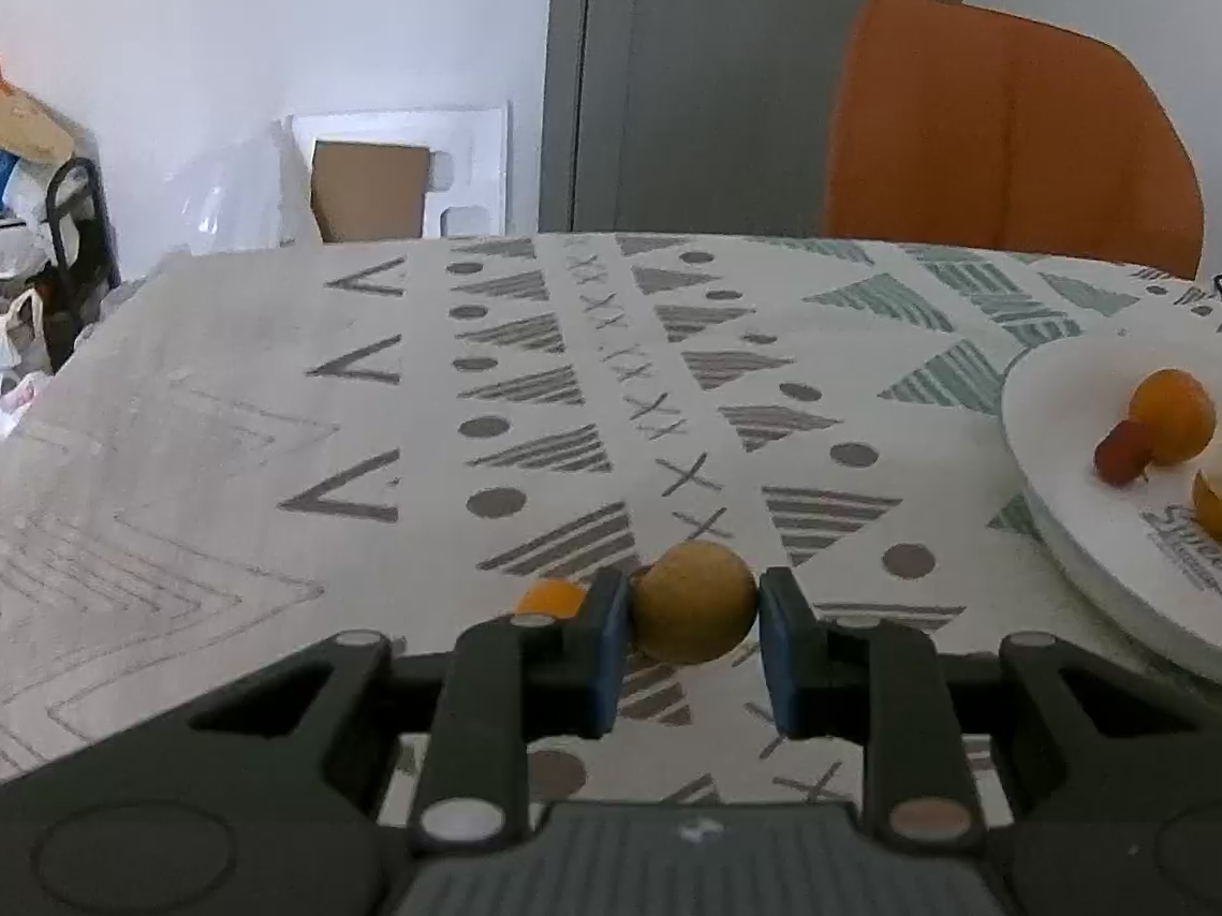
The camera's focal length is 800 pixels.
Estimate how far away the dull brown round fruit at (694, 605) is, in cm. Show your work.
Physical size ~ 2.3 cm
Opposite edges: (694, 542), (694, 663)
Size in the image = 663 - 542 = 121 px
Depth = focal length * physical size / size in the image = 800 * 2.3 / 121 = 15.2 cm
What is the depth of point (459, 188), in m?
1.555
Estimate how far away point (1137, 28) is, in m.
1.093
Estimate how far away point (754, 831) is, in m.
0.058
